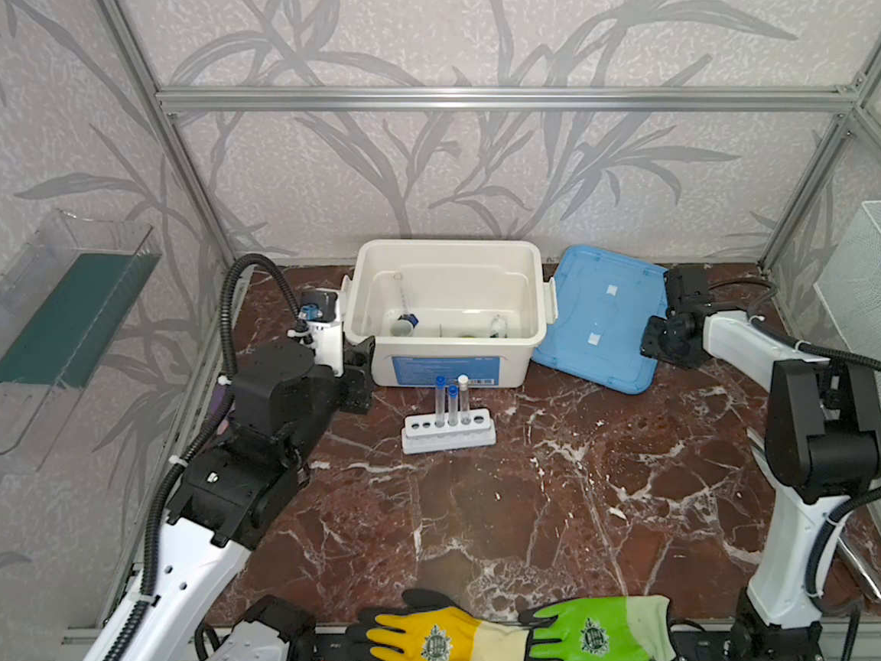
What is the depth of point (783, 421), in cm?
56.6
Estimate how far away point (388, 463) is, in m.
0.949
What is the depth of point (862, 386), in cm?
55.9
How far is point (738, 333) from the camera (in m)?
0.690
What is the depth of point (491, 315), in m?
1.132
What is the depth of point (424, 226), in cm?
121.9
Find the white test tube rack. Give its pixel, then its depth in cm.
(421, 435), 94.6 cm
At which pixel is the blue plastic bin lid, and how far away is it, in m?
(606, 301), 1.177 m
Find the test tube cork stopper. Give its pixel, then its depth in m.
(463, 379), 0.862 m
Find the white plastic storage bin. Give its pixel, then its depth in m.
(424, 313), 1.138 m
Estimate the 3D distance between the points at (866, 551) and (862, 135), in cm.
67.5
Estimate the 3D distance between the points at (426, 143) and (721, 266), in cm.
70.8
